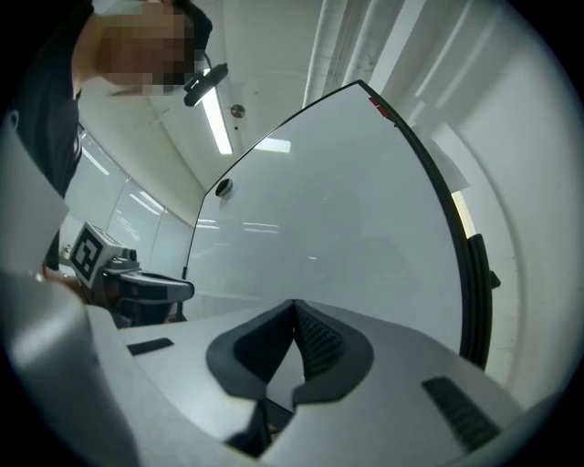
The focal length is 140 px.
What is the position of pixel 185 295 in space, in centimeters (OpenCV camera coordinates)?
(-15.4, 9.0, 15.7)

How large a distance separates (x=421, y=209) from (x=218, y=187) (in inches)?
30.49

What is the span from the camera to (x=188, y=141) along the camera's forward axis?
2038 mm

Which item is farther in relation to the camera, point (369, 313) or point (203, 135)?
point (203, 135)

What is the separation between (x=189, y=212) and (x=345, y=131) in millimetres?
4069

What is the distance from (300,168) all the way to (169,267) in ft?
12.534

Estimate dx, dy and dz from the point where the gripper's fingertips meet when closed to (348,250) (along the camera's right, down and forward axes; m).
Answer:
(0.092, -0.026, 0.099)

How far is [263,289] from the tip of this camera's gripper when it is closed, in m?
0.214

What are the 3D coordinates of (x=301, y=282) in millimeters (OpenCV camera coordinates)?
(14, 90, 242)

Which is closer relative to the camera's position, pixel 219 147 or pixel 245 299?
pixel 245 299

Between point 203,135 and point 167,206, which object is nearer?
point 203,135

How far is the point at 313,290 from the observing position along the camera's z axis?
22.2 cm

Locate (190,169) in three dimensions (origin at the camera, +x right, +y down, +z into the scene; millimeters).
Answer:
(-2529, -1558, 2731)

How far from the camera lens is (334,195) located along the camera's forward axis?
0.818 ft

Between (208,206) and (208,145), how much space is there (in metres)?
2.361

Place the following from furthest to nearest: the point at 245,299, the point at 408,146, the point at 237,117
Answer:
1. the point at 237,117
2. the point at 245,299
3. the point at 408,146

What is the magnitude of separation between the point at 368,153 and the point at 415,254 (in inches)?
7.87

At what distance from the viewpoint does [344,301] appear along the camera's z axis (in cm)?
18.5

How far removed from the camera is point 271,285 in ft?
0.932

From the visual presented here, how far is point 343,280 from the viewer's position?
197mm

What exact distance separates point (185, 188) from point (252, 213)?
3.709 meters

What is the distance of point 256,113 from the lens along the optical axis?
1.701 m

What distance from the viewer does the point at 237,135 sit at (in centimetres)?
205.3

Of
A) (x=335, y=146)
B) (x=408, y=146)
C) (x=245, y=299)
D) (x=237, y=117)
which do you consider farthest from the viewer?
(x=237, y=117)

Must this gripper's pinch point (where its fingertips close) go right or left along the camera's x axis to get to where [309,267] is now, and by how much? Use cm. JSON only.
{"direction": "right", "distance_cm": 3.6}

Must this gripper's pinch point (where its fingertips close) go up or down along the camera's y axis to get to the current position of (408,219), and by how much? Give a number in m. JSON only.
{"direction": "up", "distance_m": 0.072}

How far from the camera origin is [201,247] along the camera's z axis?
2.203ft
